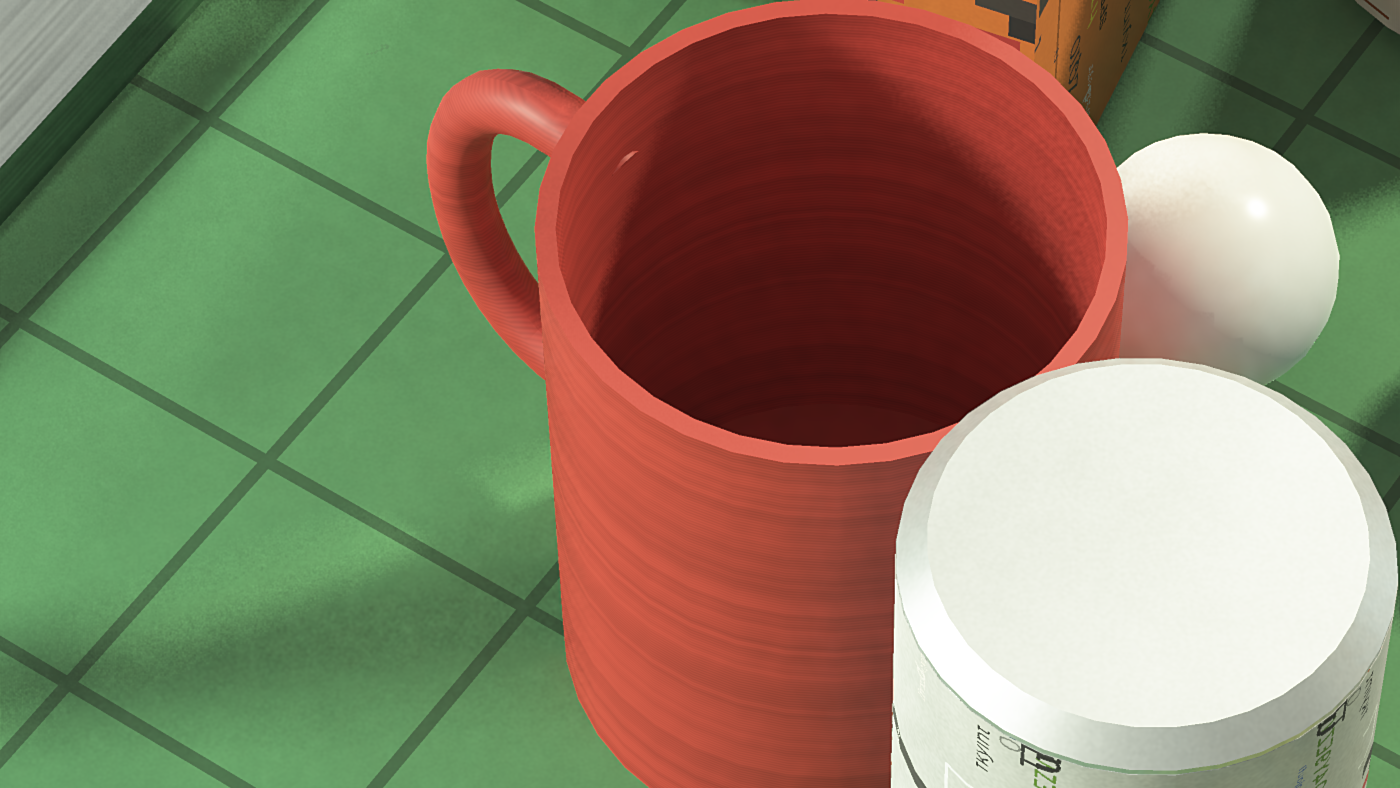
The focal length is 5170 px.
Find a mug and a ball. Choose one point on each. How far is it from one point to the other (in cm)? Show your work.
Mug: at (781, 308), depth ≈ 81.7 cm
Ball: at (1224, 257), depth ≈ 81.1 cm
Offset in the image plane ≈ 7.0 cm
Depth offset = 81.7 - 81.1 = 0.6 cm
Distance = √(offset in the image plane² + depth offset²) = √(7.0² + 0.6²) = 7.0 cm
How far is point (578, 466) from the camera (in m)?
0.75
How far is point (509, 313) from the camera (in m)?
0.82
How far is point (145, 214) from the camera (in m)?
0.87
